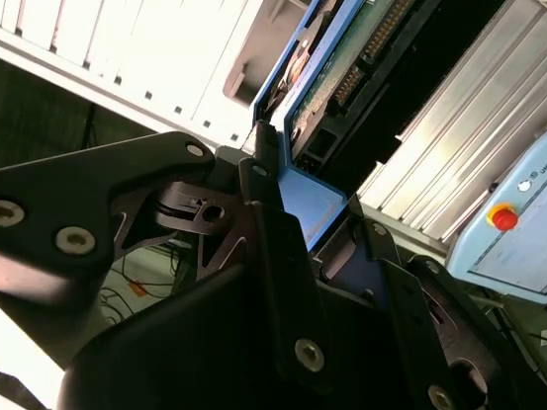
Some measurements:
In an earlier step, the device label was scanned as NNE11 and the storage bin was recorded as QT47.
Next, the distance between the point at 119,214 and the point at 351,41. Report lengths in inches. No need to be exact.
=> 4 in
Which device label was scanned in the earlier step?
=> NNE11
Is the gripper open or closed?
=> It appears partly closed, around a blue part.
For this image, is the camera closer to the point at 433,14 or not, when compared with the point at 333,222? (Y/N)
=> Y
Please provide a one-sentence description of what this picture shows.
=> A black robotic gripper is positioned at a blue-framed piece of electronic equipment with an exposed circuit board, with ribbed metallic surfaces around it and a light-blue panel bearing a red button at the right.
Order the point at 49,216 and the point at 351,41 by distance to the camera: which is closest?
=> The point at 49,216
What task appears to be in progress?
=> The robot appears to be handling or working on a blue-framed electronic device.
